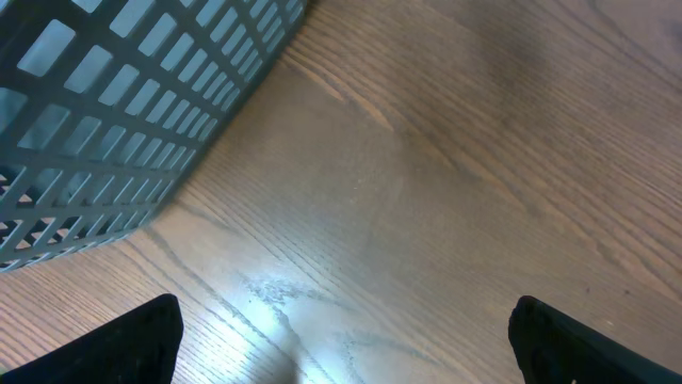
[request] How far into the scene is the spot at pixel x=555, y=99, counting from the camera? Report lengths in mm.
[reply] 365 mm
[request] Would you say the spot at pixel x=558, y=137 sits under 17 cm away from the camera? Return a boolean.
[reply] false
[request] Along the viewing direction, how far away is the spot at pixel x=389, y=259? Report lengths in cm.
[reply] 36.6 cm
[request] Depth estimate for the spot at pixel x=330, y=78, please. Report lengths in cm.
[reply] 37.8 cm
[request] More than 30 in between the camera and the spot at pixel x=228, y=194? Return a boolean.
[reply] false
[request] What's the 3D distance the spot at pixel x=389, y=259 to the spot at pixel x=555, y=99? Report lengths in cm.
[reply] 24.6 cm
